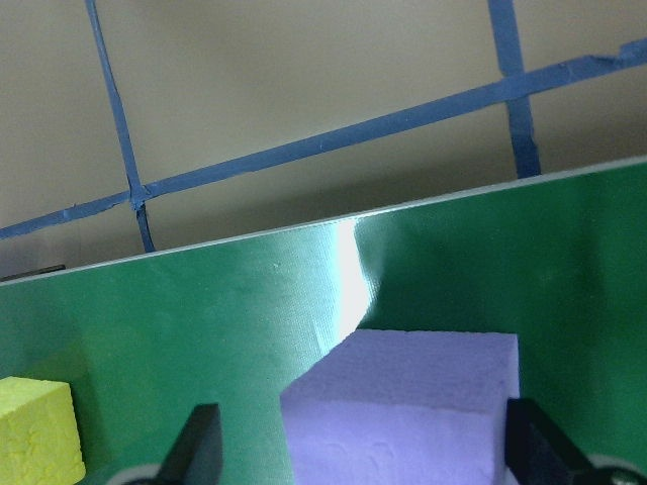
[request] Where in the image can you see the purple block? Return JSON.
[reply] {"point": [404, 404]}
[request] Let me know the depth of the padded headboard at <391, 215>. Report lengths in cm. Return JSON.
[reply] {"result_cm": null}
[request] Does pixel <322, 112> lie beyond 10 centimetres of the camera? Return JSON.
[reply] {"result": true}
[request] Depth estimate for pixel <400, 457>, please. Report lengths in cm. Return JSON.
[reply] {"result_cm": 12.6}
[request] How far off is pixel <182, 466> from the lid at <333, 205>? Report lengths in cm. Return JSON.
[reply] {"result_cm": null}
